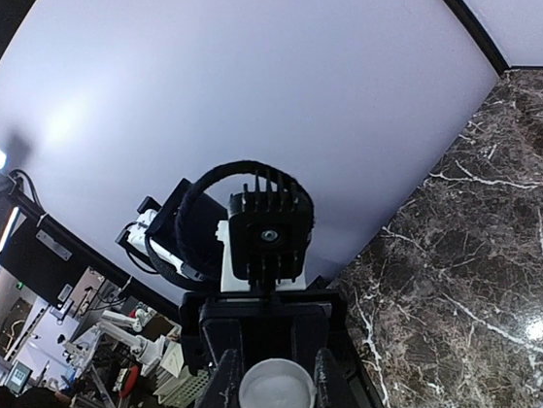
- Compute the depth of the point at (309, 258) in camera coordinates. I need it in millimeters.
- around 777 millimeters
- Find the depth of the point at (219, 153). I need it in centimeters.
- around 66.9 centimeters
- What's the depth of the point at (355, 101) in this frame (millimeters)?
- around 669 millimeters
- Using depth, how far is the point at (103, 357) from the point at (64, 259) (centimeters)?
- around 314.6 centimeters
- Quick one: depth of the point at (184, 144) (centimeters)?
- around 65.5 centimeters
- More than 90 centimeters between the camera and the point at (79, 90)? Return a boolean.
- false
